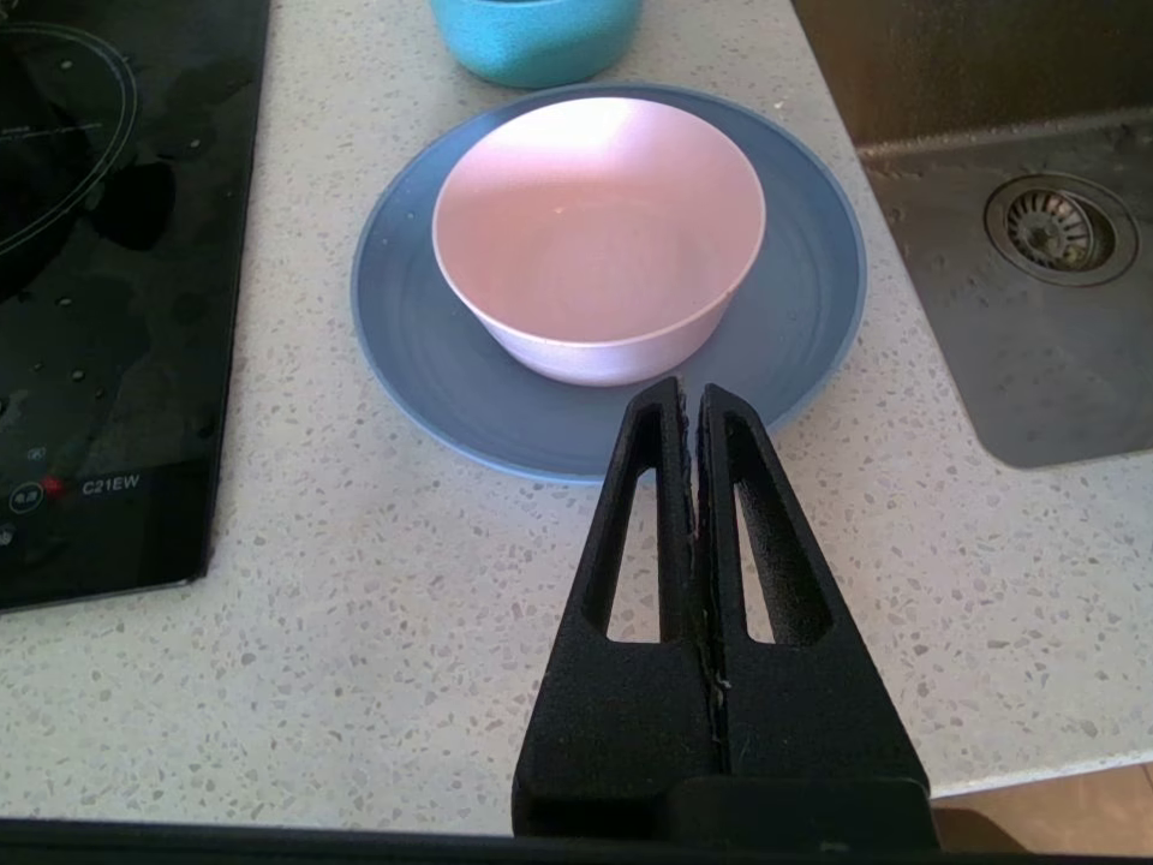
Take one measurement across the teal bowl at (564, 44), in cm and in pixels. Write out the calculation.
Real span ≈ 8.6 cm
Opposite edges: (446, 44), (628, 44)
Span in the image = 628 − 446 = 182 px
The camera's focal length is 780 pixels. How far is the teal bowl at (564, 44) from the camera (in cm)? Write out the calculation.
Depth = focal length × real span ÷ span in the image = 780 × 8.6 ÷ 182 = 36.9 cm
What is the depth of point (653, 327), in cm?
28.1
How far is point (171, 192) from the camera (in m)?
0.351
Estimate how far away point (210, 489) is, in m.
0.275
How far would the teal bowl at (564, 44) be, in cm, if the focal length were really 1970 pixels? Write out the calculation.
Depth = focal length × real span ÷ span in the image = 1970 × 8.6 ÷ 182 = 93.1 cm
